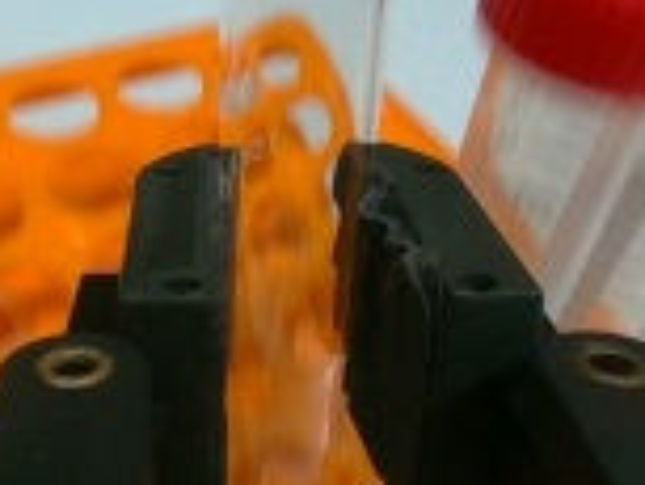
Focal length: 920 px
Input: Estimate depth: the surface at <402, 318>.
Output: About 7.7 cm.
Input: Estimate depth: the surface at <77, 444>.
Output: About 6.0 cm.
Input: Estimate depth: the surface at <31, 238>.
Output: About 14.9 cm.
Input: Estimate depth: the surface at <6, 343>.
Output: About 13.5 cm.
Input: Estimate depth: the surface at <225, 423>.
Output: About 8.1 cm.
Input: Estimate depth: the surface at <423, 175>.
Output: About 9.1 cm.
